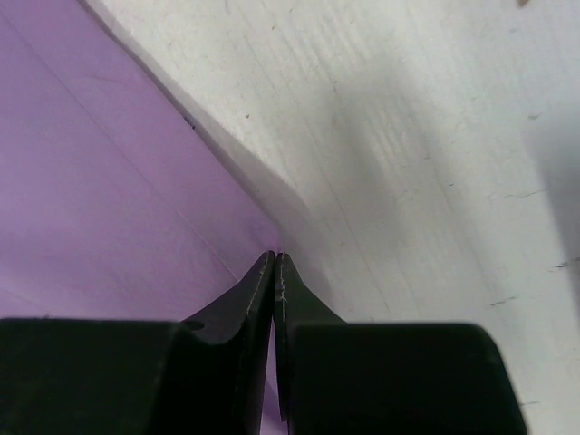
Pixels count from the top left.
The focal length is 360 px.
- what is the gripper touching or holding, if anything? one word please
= cloth
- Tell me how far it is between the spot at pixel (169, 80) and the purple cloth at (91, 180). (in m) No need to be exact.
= 0.06
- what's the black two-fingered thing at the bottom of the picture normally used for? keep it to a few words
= gripping and picking things up
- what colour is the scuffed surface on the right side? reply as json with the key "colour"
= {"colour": "white"}
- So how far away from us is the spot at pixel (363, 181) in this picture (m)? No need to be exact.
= 0.16
